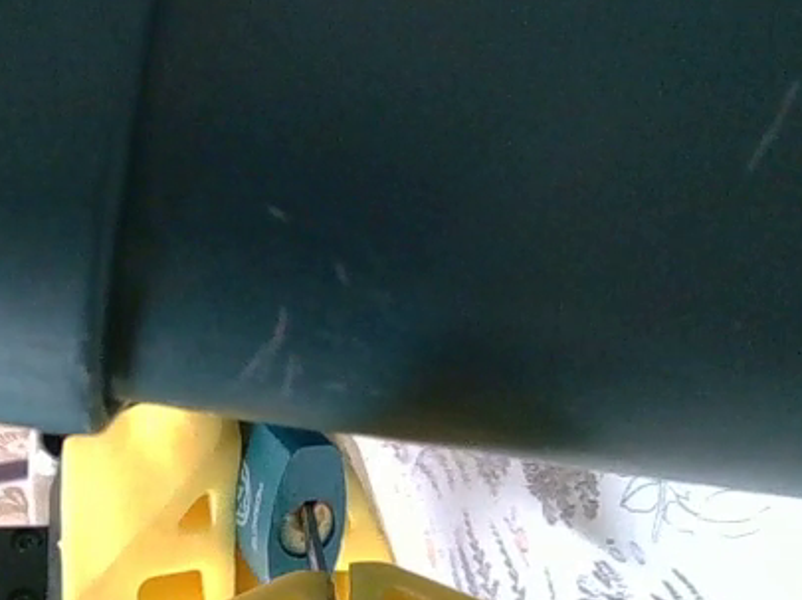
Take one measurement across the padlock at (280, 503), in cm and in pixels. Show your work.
Real size ~ 1.5 cm
Edges: (238, 503), (345, 503)
Size in the image = 345 - 238 = 107 px
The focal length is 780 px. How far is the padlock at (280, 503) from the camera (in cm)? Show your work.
Depth = focal length * real size / size in the image = 780 * 1.5 / 107 = 10.9 cm
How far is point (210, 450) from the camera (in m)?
0.112
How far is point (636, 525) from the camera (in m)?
0.170
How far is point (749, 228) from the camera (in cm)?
5.5
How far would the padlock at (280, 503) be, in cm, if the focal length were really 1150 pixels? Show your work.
Depth = focal length * real size / size in the image = 1150 * 1.5 / 107 = 16.1 cm
